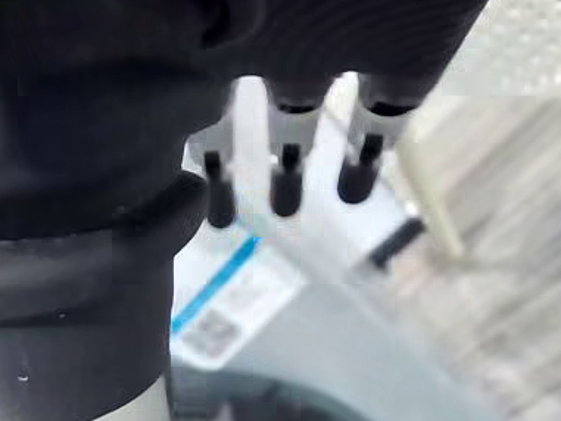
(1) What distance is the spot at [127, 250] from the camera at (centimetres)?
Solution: Approx. 5.5 centimetres.
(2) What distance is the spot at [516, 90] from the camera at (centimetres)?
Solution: Approx. 24.6 centimetres.
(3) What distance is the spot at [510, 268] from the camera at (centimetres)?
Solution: Approx. 72.5 centimetres.
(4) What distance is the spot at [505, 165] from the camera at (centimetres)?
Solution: Approx. 84.8 centimetres.
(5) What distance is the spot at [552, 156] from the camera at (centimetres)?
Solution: Approx. 78.5 centimetres.
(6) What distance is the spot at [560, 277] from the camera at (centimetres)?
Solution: Approx. 65.8 centimetres.
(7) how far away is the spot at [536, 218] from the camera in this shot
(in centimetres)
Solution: Approx. 74.2 centimetres.
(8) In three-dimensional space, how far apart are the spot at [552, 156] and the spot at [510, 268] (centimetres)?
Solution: Approx. 21.7 centimetres.
